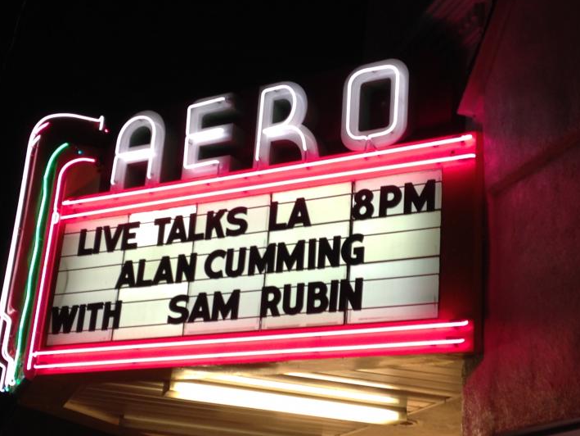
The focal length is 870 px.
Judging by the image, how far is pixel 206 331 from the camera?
8786mm

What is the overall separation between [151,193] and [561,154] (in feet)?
16.3

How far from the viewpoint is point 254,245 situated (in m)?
8.96

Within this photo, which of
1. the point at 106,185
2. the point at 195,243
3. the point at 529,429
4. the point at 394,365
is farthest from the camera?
the point at 106,185

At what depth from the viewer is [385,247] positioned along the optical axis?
8.12 metres

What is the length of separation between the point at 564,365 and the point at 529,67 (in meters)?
2.60

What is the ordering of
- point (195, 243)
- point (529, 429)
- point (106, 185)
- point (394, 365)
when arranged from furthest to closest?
1. point (106, 185)
2. point (195, 243)
3. point (394, 365)
4. point (529, 429)

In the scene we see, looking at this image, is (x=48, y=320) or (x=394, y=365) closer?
(x=394, y=365)

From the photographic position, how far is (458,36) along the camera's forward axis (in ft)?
30.7

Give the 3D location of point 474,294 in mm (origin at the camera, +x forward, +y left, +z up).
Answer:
(7514, -1605, -664)

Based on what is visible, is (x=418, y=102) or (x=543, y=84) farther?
(x=418, y=102)

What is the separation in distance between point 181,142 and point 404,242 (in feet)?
12.6

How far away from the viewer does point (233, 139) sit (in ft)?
32.9

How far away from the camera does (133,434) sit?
12.8 metres

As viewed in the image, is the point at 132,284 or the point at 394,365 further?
the point at 132,284

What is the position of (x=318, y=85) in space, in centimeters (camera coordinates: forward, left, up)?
(1000, -33, 152)

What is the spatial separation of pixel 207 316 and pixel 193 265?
2.20 feet

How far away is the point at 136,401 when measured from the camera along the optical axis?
10.9 metres

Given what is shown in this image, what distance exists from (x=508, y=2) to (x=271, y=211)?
3.12 m

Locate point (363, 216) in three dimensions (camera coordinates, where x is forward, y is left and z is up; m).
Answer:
(8.43, -0.72, 0.01)

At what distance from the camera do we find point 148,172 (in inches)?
405

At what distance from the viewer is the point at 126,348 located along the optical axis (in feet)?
30.1

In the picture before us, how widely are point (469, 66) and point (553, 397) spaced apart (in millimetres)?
3393
